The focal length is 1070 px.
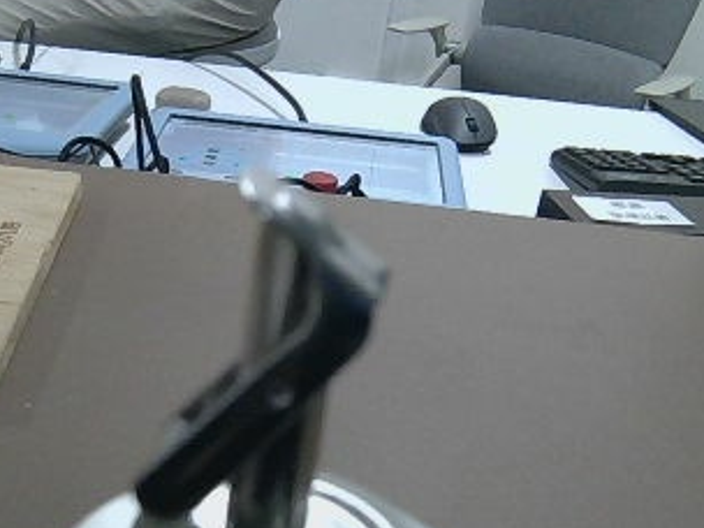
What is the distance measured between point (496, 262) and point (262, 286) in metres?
0.540

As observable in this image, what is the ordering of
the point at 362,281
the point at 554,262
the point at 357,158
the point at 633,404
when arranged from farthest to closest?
the point at 357,158 > the point at 554,262 > the point at 633,404 > the point at 362,281

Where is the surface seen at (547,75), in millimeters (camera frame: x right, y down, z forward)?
(393, -381, 2316)

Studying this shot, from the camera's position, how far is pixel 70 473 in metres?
0.392

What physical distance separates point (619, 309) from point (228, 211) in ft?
0.756

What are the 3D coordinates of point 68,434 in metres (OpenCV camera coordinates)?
(-0.113, 0.068, 0.415)

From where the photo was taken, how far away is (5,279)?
494mm

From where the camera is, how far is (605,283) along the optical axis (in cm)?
63.2

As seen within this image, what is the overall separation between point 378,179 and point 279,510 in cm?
86.3

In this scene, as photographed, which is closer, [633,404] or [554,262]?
[633,404]

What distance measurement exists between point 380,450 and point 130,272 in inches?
7.39

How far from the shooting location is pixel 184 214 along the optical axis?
0.639 m

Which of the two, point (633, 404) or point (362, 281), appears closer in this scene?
point (362, 281)

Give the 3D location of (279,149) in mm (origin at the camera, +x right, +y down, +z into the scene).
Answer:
(-68, -106, 1007)

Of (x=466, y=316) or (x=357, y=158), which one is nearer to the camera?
(x=466, y=316)

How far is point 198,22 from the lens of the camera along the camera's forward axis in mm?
1537

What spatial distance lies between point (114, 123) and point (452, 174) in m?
0.318

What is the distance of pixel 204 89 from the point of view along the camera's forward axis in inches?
49.19

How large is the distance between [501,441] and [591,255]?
9.09 inches

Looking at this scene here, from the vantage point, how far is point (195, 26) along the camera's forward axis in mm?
1539

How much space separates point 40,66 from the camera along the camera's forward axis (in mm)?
1276

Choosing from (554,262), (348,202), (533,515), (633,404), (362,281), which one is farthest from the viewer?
(348,202)

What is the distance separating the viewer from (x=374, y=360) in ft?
1.674
